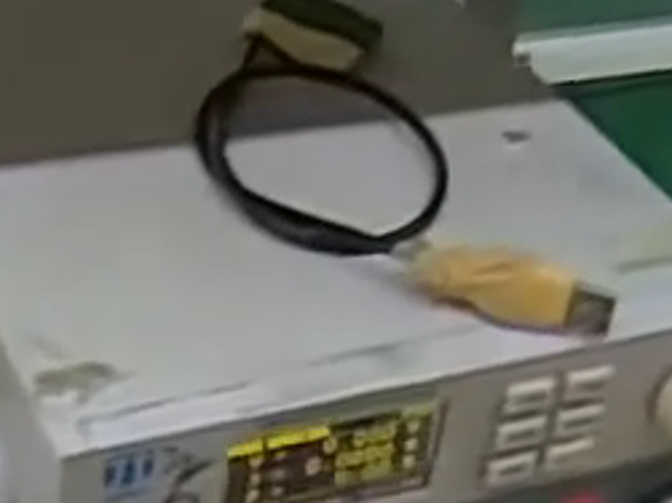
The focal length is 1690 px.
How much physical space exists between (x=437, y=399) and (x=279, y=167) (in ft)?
0.295

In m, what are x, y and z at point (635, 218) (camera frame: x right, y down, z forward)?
(0.088, -0.010, 0.499)

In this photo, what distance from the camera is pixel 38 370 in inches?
16.25

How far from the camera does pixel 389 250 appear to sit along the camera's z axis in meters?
0.455

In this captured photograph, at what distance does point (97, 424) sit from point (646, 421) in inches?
6.51

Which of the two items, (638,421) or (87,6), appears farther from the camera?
(87,6)

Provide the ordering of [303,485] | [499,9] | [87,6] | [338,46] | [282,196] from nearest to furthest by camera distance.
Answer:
[303,485], [282,196], [338,46], [87,6], [499,9]

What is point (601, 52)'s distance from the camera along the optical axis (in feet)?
3.307

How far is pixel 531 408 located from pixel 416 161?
3.44 inches

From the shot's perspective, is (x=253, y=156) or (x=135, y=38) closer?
(x=253, y=156)

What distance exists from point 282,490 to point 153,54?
30.2 centimetres

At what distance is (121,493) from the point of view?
1.345 ft

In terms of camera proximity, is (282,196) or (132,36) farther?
(132,36)

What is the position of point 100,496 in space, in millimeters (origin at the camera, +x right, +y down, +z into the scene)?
(-58, 60, 410)

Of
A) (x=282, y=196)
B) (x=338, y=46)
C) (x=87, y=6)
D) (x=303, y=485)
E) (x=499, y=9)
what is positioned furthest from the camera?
(x=499, y=9)

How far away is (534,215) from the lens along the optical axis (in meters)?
0.507

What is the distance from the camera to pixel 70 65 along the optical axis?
68.9cm

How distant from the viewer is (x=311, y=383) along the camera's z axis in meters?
0.417

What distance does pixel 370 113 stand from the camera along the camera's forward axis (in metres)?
0.532

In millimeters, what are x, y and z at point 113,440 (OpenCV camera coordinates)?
(-52, 45, 396)

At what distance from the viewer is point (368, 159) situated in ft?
1.637

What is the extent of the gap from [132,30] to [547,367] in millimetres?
302

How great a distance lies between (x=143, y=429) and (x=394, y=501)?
0.288ft
